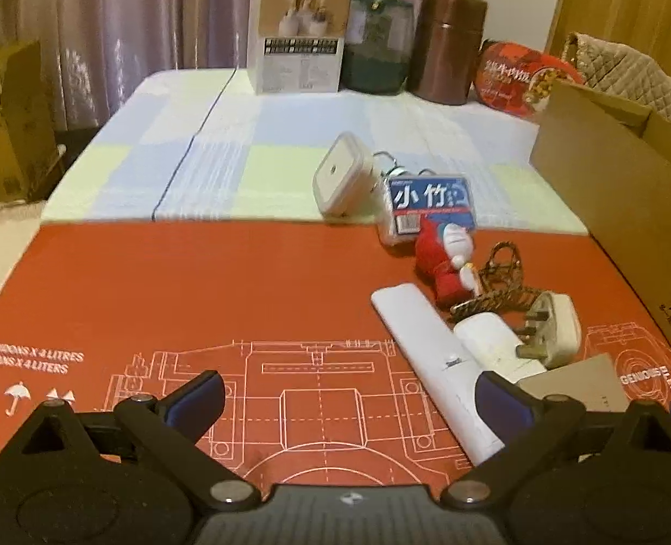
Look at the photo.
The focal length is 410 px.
The camera sees the green-lidded jar located at [379, 47] at a depth of 21.7 inches.
The camera sees the square cream adapter located at [341, 182] at a depth of 13.2 inches.
Of the white product box located at [300, 33] and pixel [174, 471], the more distant from the viewpoint is the white product box located at [300, 33].
A string stretched from pixel [614, 237] to the green-lidded jar located at [379, 47] would measure 17.0 inches.
From where the picture was taken, the brown canister located at [450, 47] is about 21.9 inches away.
Measured from the camera, the closer of the red snack bag located at [523, 76] and the remote located at [433, 362] is the remote.
The depth gap between pixel [392, 458] and the farther pixel [574, 190] is 8.1 inches.
